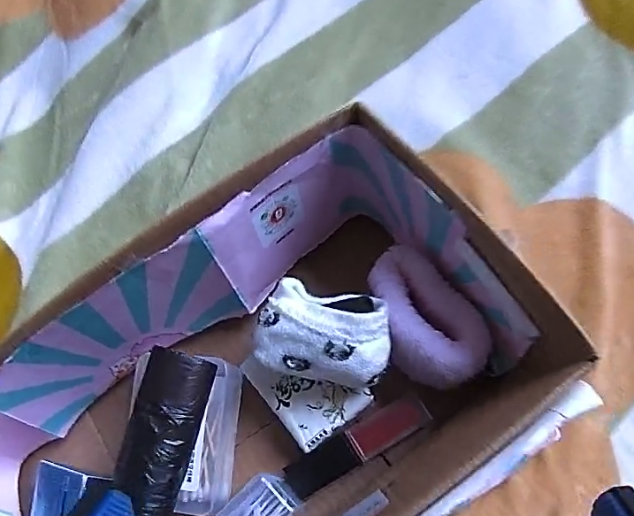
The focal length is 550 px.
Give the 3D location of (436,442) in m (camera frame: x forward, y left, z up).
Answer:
(0.246, -0.057, -0.089)

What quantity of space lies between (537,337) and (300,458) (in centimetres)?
14.1

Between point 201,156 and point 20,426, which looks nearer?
point 20,426

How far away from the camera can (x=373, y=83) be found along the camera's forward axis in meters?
0.374

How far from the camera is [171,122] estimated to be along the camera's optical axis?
391 mm

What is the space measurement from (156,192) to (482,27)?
265 mm

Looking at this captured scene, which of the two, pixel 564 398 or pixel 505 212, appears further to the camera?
pixel 505 212

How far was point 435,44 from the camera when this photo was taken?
1.223 ft

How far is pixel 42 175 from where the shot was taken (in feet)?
1.347

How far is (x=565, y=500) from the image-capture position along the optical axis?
10.18 inches

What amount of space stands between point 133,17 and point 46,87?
9.9 cm

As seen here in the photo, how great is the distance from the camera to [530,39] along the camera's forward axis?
35.4 cm

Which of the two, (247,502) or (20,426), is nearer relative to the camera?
(247,502)

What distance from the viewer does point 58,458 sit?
30.3cm

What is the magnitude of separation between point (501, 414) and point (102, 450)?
0.782 ft

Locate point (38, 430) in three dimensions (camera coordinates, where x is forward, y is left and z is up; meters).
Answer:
(0.284, 0.170, -0.097)

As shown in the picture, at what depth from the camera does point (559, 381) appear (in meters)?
0.197
